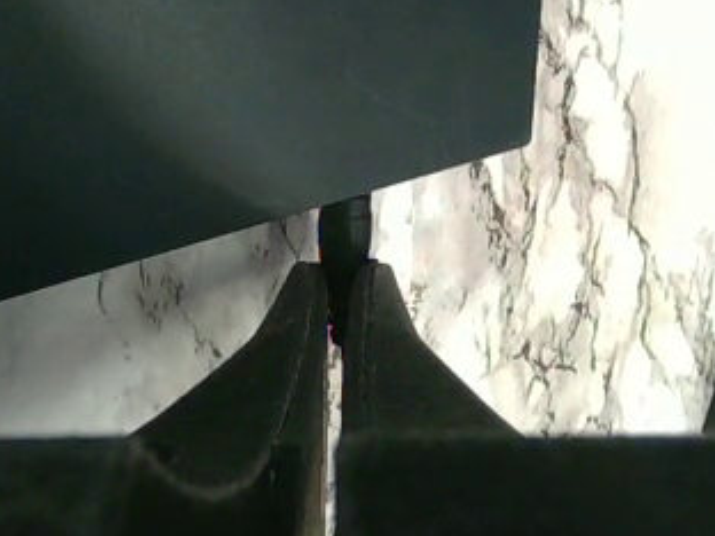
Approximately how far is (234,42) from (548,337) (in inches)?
5.29

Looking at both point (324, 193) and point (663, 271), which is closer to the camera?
point (324, 193)

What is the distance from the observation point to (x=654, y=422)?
26.7cm

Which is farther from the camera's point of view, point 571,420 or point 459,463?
point 571,420

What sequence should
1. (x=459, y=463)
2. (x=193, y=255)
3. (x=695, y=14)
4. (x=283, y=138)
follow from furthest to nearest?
(x=695, y=14), (x=193, y=255), (x=283, y=138), (x=459, y=463)

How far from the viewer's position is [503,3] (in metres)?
0.129

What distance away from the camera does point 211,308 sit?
0.510 ft

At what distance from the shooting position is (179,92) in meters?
0.105

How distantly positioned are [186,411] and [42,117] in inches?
1.39

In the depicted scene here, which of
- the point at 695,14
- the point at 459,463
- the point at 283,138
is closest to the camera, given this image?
the point at 459,463

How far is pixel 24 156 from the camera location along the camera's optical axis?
97 millimetres

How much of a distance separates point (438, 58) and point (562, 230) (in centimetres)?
8.8

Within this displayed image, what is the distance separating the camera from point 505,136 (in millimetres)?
141

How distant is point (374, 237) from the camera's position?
0.171 meters

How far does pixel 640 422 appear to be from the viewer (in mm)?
263

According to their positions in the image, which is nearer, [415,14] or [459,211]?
[415,14]

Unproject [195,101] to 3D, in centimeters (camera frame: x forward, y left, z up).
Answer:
(10.7, 1.9, 2.0)

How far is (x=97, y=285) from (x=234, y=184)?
38 millimetres

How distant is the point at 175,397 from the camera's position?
0.159 meters

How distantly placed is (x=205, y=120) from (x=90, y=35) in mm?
18

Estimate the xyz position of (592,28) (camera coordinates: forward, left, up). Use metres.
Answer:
(0.183, -0.049, 0.050)

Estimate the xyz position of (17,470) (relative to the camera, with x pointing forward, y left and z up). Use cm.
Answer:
(3.5, 1.3, -0.8)
